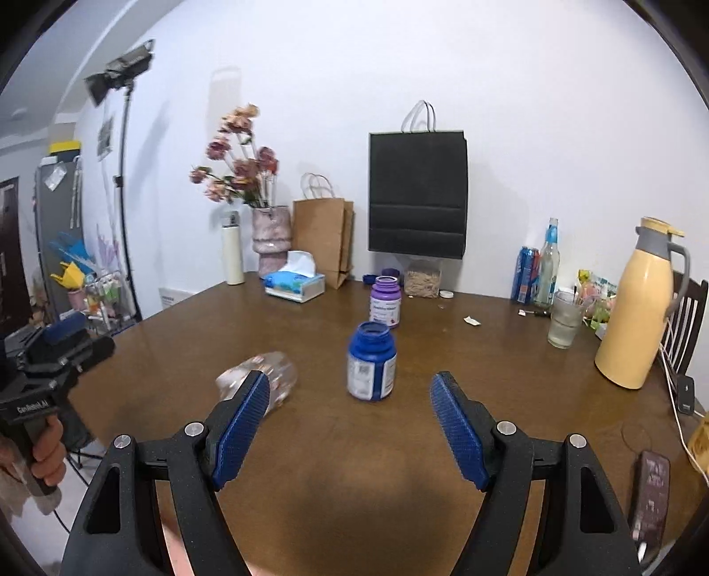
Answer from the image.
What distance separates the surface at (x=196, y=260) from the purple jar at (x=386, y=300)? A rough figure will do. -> Close to 100 centimetres.
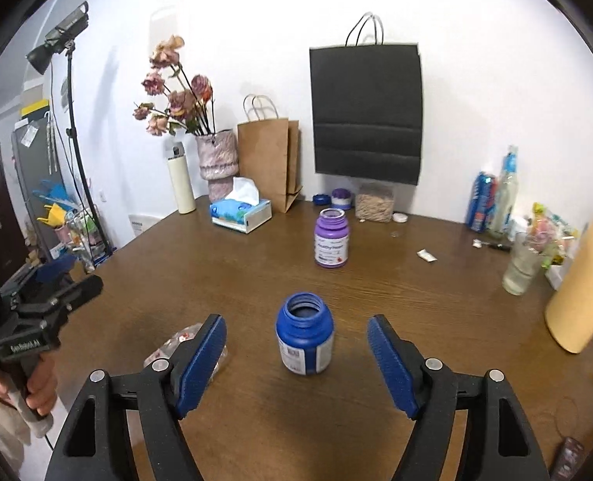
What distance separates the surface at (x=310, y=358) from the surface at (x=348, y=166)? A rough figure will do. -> Close to 43 centimetres.
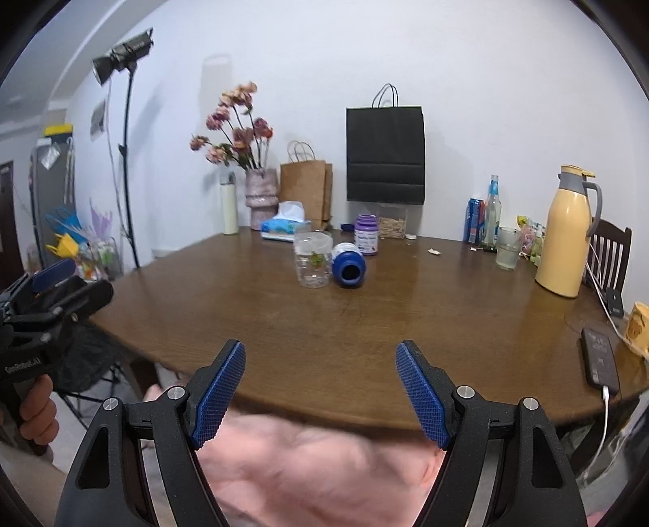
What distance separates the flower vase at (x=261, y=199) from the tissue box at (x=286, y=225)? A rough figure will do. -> Close to 22 centimetres.
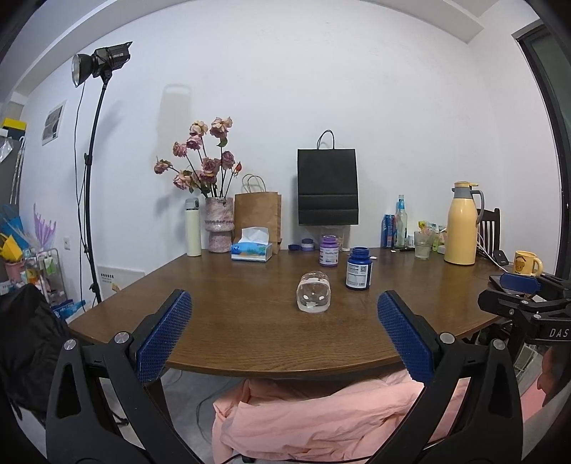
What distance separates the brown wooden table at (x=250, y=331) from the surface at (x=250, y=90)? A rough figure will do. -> Close to 107 centimetres.
